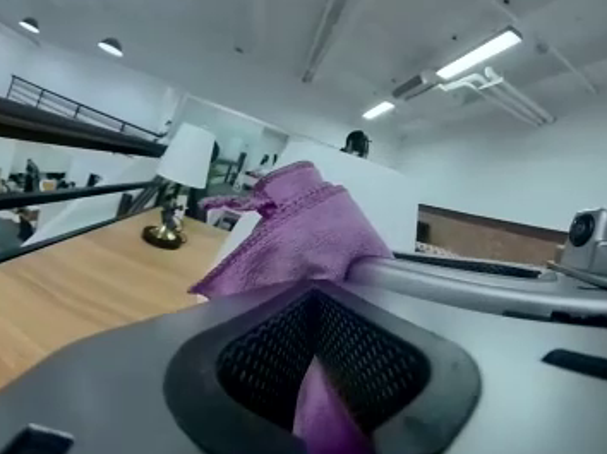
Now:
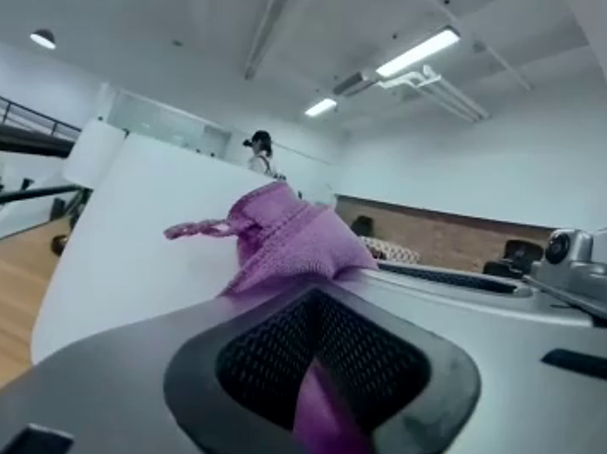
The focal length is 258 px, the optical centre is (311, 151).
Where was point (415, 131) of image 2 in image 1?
[476, 135]
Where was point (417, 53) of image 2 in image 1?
[478, 55]
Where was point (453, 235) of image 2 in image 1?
[513, 245]
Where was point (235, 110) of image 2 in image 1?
[293, 113]
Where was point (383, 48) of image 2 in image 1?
[443, 51]
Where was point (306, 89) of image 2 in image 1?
[364, 92]
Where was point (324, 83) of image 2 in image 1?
[383, 86]
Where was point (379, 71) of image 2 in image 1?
[439, 73]
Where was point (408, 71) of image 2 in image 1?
[470, 73]
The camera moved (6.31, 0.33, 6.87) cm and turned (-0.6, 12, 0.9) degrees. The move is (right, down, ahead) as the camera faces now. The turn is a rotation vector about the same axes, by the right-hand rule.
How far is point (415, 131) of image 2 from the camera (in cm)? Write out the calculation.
Same point in image 1: (476, 135)
Lens distortion: too large to triangulate
Depth by eye ~ 451.5 cm
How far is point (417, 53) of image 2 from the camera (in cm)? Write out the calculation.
Same point in image 1: (478, 55)
Lens distortion: too large to triangulate
Depth by eye ~ 259.1 cm
